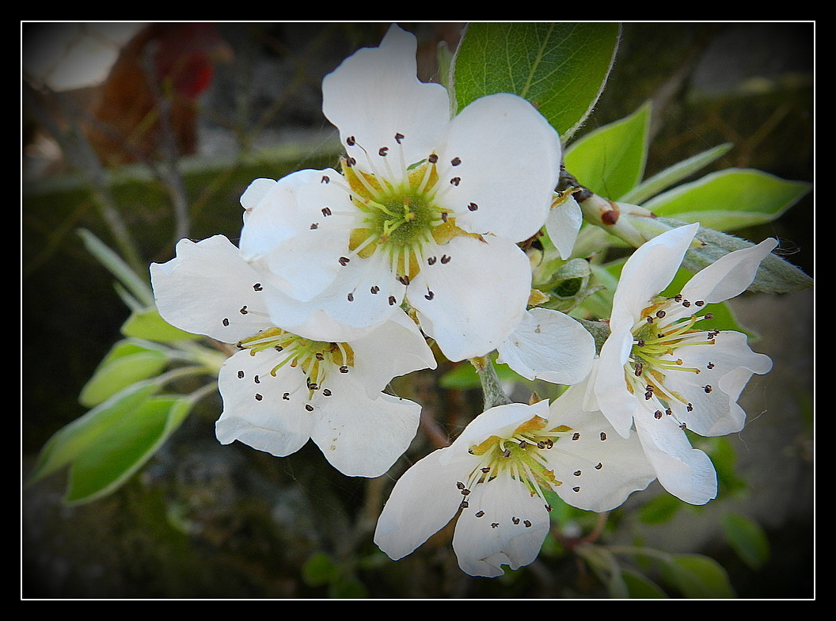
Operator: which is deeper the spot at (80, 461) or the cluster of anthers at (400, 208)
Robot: The spot at (80, 461)
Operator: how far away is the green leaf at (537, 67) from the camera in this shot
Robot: About 8.9 cm
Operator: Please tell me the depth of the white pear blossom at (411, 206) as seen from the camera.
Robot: About 8.3 cm
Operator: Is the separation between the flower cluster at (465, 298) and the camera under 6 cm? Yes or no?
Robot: No
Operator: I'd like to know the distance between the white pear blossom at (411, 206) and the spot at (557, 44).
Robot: About 2.6 cm
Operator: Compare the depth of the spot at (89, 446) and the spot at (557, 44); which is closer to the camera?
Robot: The spot at (557, 44)
